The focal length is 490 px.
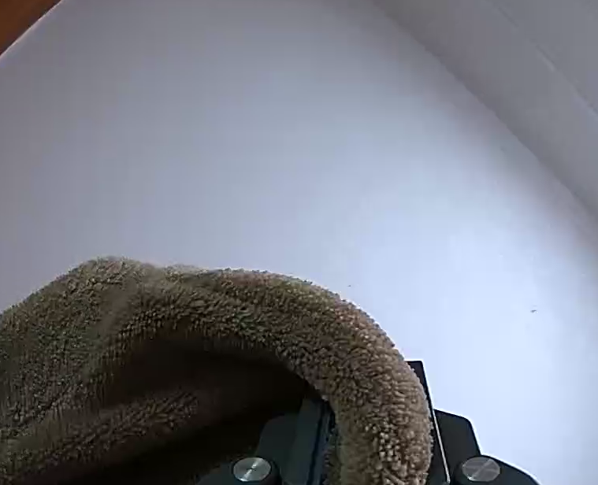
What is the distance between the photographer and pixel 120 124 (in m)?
1.738

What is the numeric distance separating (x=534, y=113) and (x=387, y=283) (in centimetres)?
107.0

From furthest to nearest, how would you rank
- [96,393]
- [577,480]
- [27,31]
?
1. [577,480]
2. [27,31]
3. [96,393]

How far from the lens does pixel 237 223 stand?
1795 mm

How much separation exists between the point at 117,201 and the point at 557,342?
6.807 feet

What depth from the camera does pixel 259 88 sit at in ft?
6.255

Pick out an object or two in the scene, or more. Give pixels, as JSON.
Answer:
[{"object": "brown towel", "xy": [61, 402]}]

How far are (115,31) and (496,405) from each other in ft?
7.543

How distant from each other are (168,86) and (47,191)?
0.614m

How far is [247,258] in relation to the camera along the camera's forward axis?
178.5cm

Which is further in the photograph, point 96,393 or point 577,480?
point 577,480

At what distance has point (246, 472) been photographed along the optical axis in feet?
0.255

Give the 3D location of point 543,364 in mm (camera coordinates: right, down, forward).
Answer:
(1158, 594, 2091)

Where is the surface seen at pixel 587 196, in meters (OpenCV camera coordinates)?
(1.476, -0.241, 2.203)

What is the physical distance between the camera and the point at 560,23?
1.577 metres

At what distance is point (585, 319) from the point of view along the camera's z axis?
87.11 inches

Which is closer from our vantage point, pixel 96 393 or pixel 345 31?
pixel 96 393

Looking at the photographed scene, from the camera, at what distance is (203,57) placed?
6.130ft
